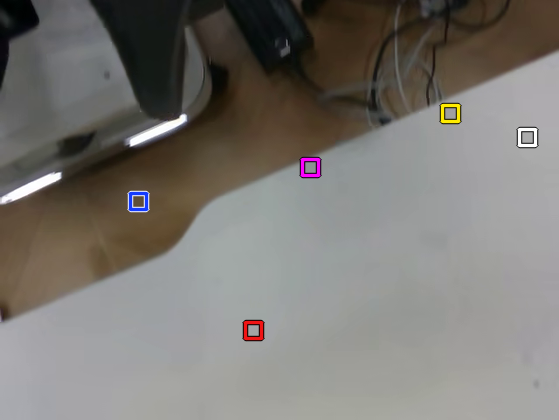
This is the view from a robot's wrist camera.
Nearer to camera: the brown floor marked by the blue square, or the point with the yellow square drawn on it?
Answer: the point with the yellow square drawn on it
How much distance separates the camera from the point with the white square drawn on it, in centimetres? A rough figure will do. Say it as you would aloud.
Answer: forty-two centimetres
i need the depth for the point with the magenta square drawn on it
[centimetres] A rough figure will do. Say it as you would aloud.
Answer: forty-two centimetres
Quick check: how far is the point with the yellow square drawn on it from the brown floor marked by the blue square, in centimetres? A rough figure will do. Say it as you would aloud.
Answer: thirty centimetres
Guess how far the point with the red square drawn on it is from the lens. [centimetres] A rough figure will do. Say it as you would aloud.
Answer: forty-three centimetres
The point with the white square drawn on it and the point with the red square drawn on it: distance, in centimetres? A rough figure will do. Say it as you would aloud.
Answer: twenty-six centimetres
